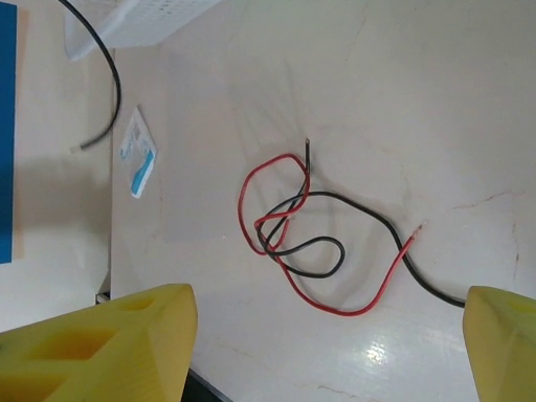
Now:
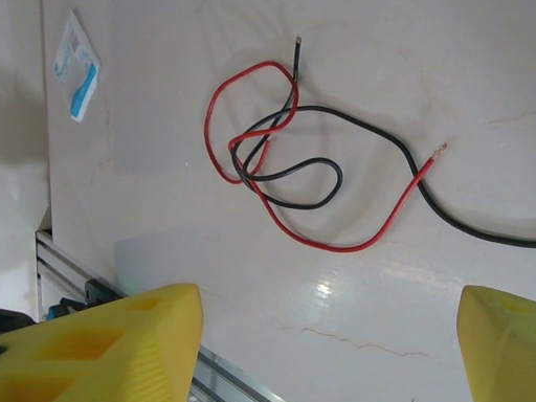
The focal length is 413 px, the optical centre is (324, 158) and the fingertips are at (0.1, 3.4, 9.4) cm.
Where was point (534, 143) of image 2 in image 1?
[487, 226]
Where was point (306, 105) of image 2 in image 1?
[316, 190]
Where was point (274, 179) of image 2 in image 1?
[292, 253]
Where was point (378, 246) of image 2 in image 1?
[375, 310]
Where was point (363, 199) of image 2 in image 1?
[362, 270]
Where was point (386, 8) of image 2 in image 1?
[374, 115]
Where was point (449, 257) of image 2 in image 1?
[431, 320]
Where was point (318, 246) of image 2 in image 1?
[329, 310]
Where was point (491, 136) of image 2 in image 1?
[455, 219]
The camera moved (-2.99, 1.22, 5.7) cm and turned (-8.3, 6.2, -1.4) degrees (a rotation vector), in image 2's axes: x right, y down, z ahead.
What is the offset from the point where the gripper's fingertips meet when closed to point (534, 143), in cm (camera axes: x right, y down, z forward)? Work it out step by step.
Match in image 1: (487, 226)
Lens distortion: small
Without the rotation = (487, 226) rotated by (8.3, -6.2, 1.4) degrees = (435, 167)
Parallax in x = 435 - 534 = -99 px
Pixels from centre = 435 - 324 = 111 px
Depth = (focal length * move right - pixels from centre * move ahead) / parallax = (413 * (-2.99) - 111 * 5.7) / (-99) = (-1234.87 - 632.7) / (-99) = -1867.57 / (-99) = 18.9 cm
Right of the camera = (x - centre x) * depth / focal length = (534 - 324) * 18.9 / 413 = 9.6 cm
Down from the camera = (y - centre y) * depth / focal length = (143 - 158) * 18.9 / 413 = -0.7 cm
Offset = (right, down, depth) - fingertips = (9.6, -0.7, 18.9) - (0.1, 3.4, 9.4) = (9.5, -4.1, 9.5) cm
Between the fingers? no
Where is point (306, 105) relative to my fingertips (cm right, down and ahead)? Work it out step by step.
Match in image 1: (316, 190)
Lens distortion: small
Without the rotation = (316, 190) rotated by (8.3, -6.2, 1.4) degrees = (271, 129)
Parallax in x = 271 - 306 = -35 px
Pixels from centre = 271 - 324 = -53 px
Depth = (focal length * move right - pixels from centre * move ahead) / parallax = (413 * (-2.99) - (-53) * 5.7) / (-35) = (-1234.87 - (-302.1)) / (-35) = -932.77 / (-35) = 26.7 cm
Right of the camera = (x - centre x) * depth / focal length = (306 - 324) * 26.7 / 413 = -1.2 cm
Down from the camera = (y - centre y) * depth / focal length = (105 - 158) * 26.7 / 413 = -3.4 cm
Offset = (right, down, depth) - fingertips = (-1.2, -3.4, 26.7) - (0.1, 3.4, 9.4) = (-1.3, -6.8, 17.3) cm
Between the fingers? no
